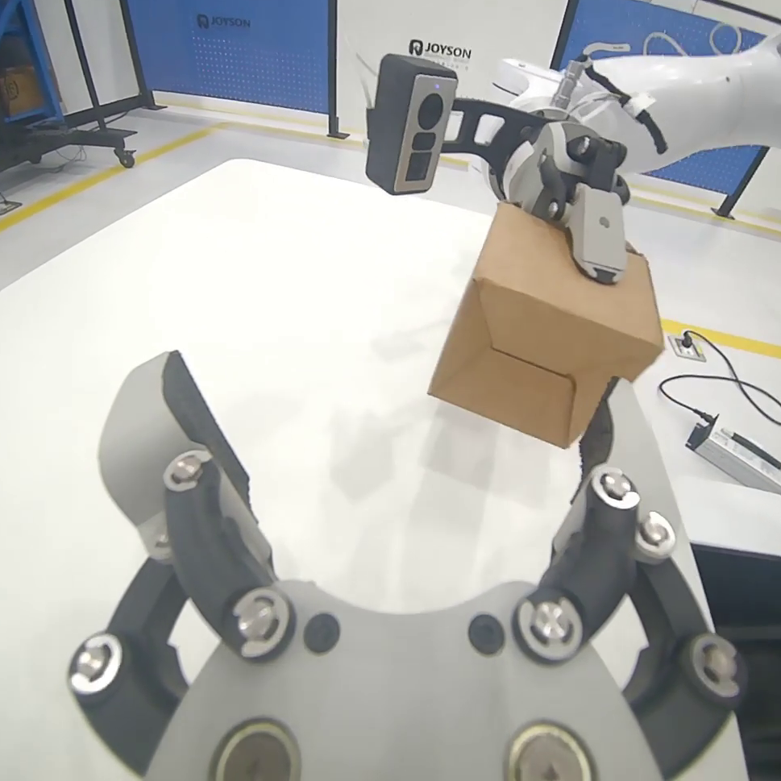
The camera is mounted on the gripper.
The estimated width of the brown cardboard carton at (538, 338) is 3.1 in.
